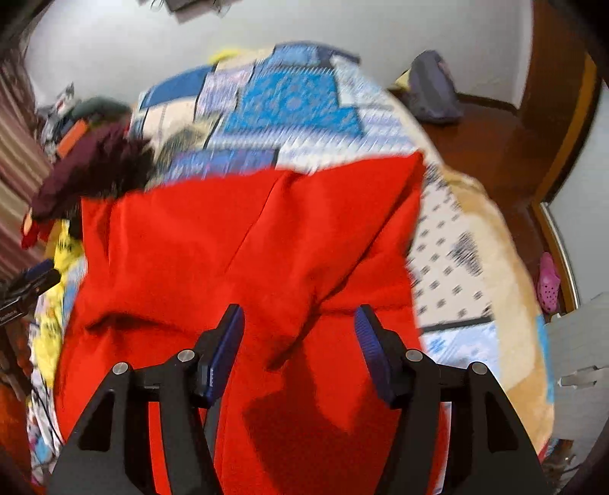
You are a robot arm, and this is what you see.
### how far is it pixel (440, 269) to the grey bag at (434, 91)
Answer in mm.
1280

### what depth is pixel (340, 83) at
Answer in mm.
423

